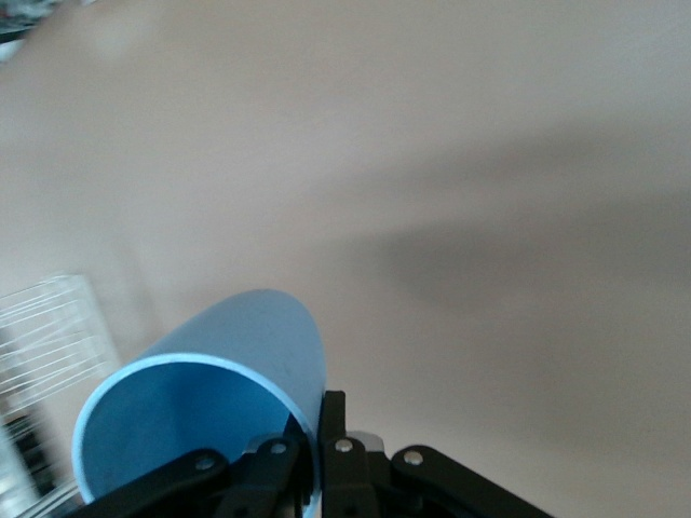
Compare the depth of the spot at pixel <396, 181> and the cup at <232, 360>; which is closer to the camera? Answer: The closer one is the cup at <232, 360>.
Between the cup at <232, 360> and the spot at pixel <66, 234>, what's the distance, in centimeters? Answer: Around 92.3 centimetres, point to point.
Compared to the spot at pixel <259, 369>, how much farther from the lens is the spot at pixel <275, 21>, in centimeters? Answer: Roughly 28.5 centimetres farther from the camera.
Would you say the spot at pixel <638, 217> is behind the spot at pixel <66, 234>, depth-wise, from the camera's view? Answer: no
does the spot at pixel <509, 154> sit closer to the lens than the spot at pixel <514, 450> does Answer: yes
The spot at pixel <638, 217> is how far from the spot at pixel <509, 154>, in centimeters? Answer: I'd say 10.1 centimetres.
